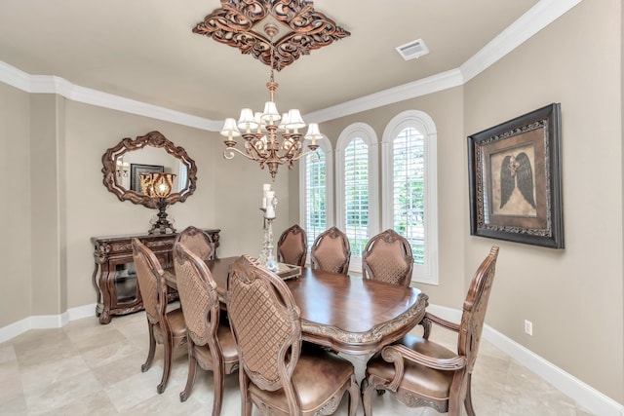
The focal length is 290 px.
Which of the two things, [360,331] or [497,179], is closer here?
[360,331]

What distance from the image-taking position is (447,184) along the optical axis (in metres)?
3.44

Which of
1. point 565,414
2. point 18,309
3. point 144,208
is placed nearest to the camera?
point 565,414

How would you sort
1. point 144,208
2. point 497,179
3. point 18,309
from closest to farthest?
1. point 497,179
2. point 18,309
3. point 144,208

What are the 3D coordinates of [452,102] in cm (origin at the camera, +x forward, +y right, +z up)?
(339, 162, 121)

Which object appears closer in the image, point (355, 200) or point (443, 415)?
point (443, 415)

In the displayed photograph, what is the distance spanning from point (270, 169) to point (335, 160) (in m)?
1.97

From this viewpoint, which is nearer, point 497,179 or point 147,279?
point 147,279

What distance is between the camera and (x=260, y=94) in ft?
12.7

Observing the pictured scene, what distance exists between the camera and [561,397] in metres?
2.07

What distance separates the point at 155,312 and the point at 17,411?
3.37 ft

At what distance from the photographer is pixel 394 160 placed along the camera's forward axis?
3840 mm

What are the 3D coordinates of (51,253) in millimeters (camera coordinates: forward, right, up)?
(3434, -3040, -534)

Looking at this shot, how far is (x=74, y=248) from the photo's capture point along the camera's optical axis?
12.0ft

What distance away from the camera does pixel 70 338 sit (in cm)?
313

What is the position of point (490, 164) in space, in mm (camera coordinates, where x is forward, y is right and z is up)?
(2826, 1716, 421)

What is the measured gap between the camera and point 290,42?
2551 millimetres

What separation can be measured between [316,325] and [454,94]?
3.10 m

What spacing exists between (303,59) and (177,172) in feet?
9.05

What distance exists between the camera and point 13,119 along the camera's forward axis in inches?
127

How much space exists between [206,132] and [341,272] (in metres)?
3.49

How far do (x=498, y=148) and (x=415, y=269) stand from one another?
168 centimetres

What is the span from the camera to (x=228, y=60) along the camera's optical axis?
2965mm
